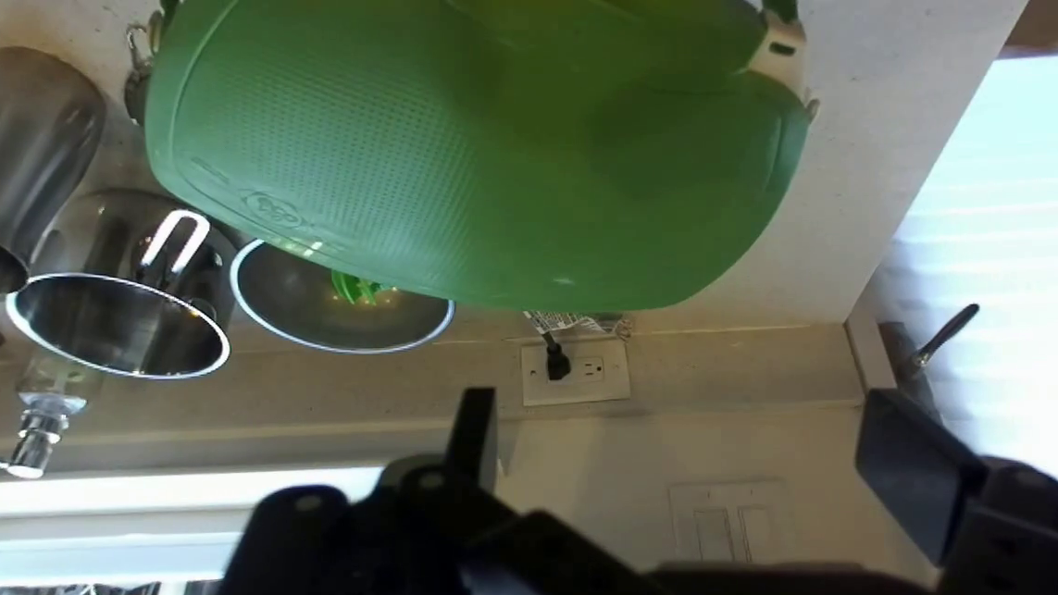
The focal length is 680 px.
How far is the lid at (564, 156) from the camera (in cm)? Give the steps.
Real span: about 26.2 cm
Opposite edges: (148, 156), (801, 156)
Span in pixels = 801 - 148 = 653 px
Distance from the camera = focal length * real span / span in pixels = 680 * 26.2 / 653 = 27.3 cm
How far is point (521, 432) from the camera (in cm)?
76.1
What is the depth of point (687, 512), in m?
0.71
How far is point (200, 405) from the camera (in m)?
0.80
